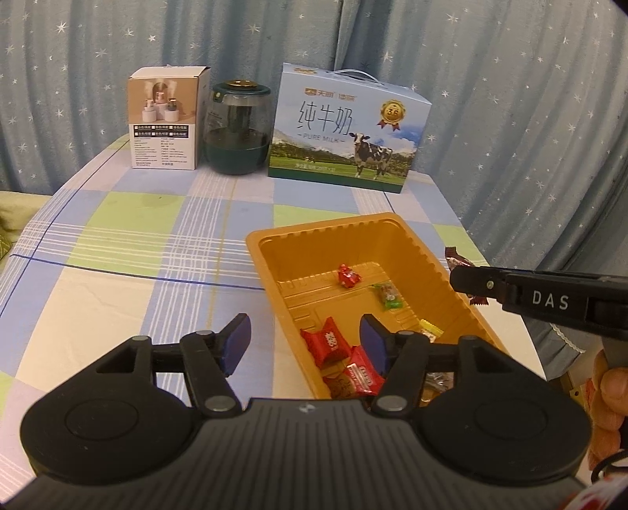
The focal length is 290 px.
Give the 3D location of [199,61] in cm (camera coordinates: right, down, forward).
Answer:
(-25.0, -43.6, 55.0)

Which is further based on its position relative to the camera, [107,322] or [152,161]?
[152,161]

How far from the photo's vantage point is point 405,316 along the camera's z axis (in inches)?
13.70

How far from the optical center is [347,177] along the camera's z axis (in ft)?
1.803

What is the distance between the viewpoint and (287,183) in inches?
20.93

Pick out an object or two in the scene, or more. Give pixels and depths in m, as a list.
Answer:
- small white product box (167, 124): 0.444 m
- orange tray (428, 251): 0.347 m

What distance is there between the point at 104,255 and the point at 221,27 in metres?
0.557

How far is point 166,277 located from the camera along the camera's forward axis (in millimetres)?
328

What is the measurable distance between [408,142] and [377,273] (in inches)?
10.84

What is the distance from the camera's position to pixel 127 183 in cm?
44.9

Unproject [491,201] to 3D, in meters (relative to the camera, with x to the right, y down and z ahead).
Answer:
(0.683, -0.172, 0.918)

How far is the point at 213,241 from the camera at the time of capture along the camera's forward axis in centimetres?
38.8

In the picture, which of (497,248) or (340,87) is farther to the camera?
(497,248)

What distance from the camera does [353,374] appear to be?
24.2 centimetres

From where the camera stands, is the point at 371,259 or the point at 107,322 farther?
the point at 371,259

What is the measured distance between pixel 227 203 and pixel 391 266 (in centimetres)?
26.8

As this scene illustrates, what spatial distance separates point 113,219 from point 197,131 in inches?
8.53

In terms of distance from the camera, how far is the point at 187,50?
526 mm
